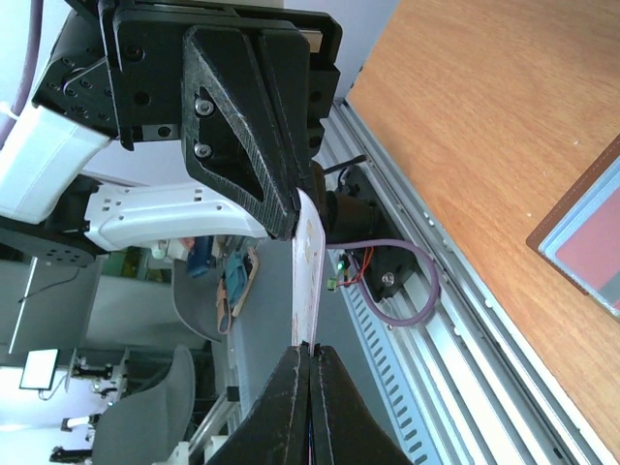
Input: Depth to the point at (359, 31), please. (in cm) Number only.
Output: 62.3
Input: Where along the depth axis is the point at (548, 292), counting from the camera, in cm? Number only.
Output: 27.6
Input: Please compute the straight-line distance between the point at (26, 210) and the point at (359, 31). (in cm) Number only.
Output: 53.9
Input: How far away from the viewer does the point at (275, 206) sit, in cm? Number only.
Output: 12.4
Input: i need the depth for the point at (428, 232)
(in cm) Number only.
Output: 40.5
